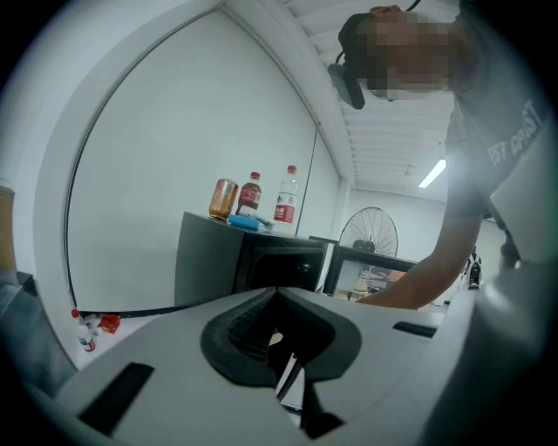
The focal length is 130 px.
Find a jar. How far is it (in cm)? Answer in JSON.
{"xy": [224, 199], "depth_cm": 35.1}
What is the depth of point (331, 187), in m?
2.484
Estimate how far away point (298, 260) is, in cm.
45.1
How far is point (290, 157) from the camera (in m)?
1.228
